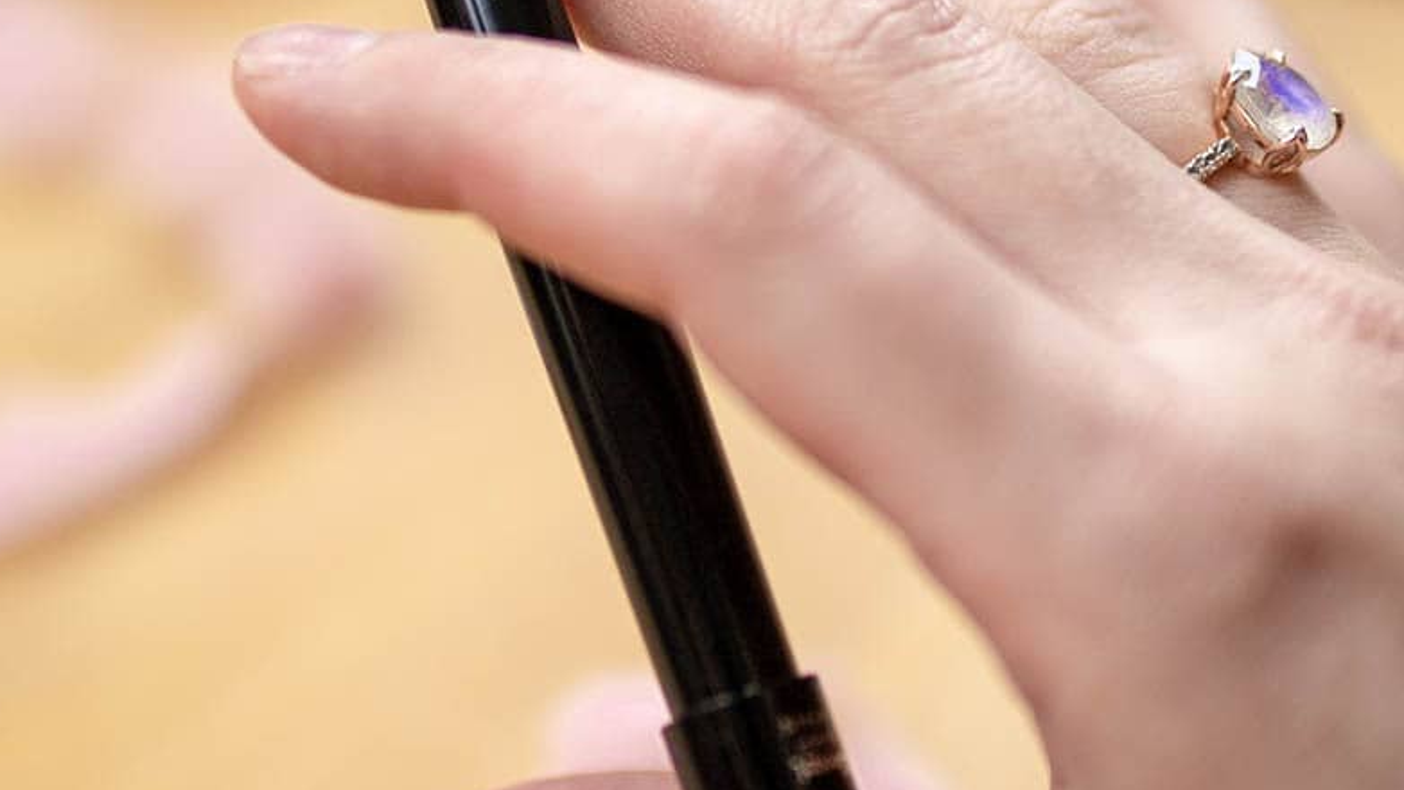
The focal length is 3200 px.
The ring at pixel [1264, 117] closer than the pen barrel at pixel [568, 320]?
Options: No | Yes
No
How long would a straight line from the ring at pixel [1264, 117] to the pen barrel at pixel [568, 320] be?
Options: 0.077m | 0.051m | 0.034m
0.077m
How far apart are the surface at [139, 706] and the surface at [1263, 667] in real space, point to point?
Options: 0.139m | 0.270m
0.139m
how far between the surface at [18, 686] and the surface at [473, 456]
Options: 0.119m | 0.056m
0.056m
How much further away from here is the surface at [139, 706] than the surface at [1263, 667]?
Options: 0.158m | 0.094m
0.094m
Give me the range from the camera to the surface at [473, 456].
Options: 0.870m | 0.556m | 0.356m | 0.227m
0.356m
